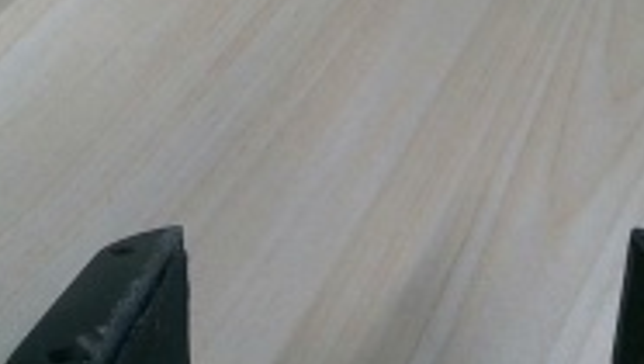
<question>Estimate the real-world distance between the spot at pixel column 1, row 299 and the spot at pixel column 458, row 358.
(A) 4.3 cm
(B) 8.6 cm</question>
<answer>(B)</answer>
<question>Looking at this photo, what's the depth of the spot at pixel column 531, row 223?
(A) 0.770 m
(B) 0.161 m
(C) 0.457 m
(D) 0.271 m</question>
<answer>(B)</answer>
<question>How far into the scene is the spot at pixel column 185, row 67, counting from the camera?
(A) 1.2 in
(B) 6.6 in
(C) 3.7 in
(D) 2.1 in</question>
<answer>(B)</answer>
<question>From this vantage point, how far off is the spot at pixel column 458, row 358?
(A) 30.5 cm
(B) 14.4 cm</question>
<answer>(B)</answer>
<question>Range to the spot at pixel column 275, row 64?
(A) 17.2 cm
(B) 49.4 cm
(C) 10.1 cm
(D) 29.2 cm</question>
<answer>(A)</answer>
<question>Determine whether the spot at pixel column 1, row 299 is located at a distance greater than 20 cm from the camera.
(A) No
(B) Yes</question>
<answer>(A)</answer>
